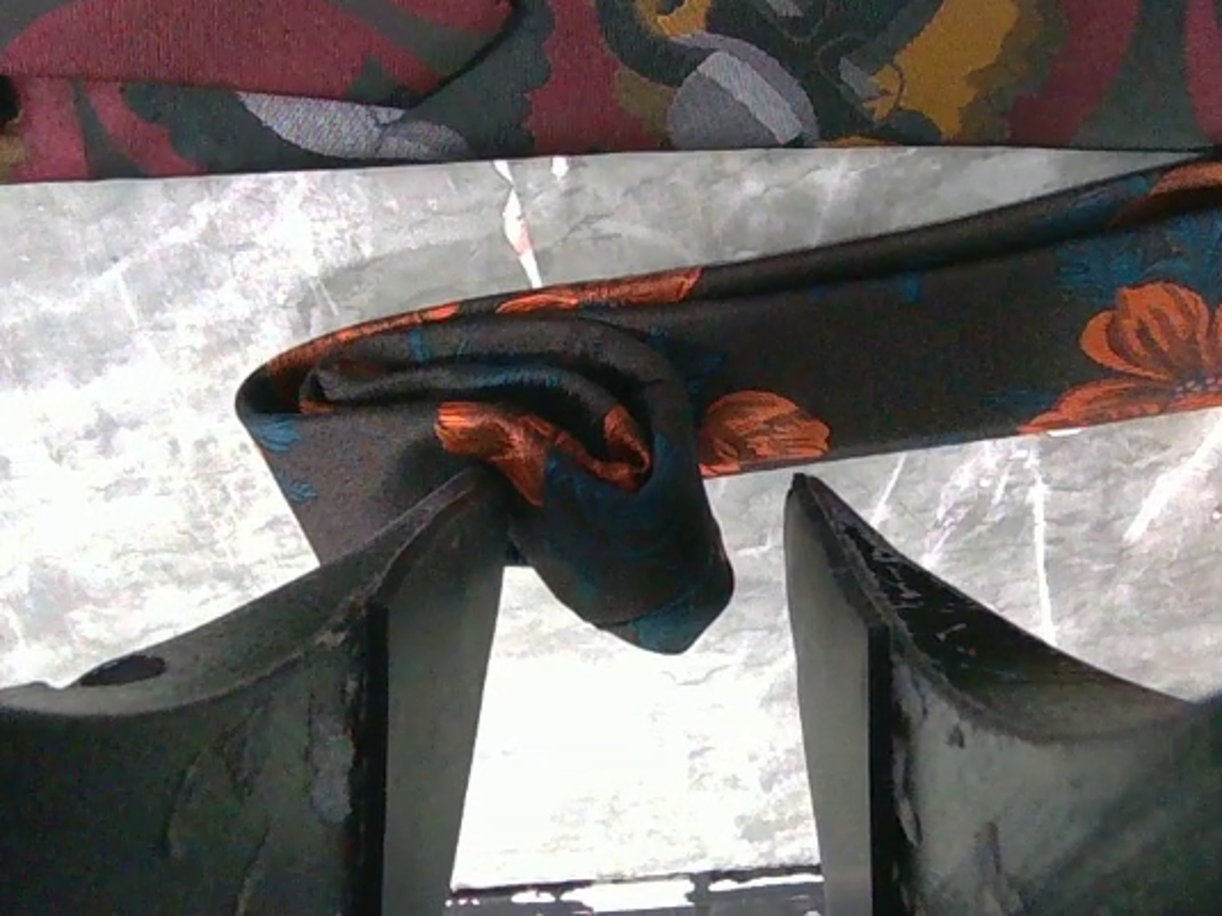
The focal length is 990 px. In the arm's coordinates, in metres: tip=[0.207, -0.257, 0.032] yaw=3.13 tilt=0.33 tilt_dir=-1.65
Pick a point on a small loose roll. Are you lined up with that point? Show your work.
Small loose roll: at (574, 437)
Where the gripper would land: (642, 489)
Gap right in the image ≈ -0.009 m
Gap up in the image ≈ 0.013 m
Image right, in the arm's axes = (cos(yaw), sin(yaw)) = (cos(3.13), sin(3.13)) = (-1.000, 0.012)
Image up, in the arm's axes = (-sin(yaw), cos(yaw)) = (-0.012, -1.000)
Move = gap right × image right + gap up × image up = -0.009 × (-1.000, 0.012) + 0.013 × (-0.012, -1.000) = (0.009, -0.013) m
Goal = tip + move = (0.207, -0.257) + (0.009, -0.013) = (0.216, -0.270) m
Distance to move = √(0.009² + (-0.013)²) = 0.016 m
Lined up (within 0.02 m)? 0.016 < 0.02, so yes
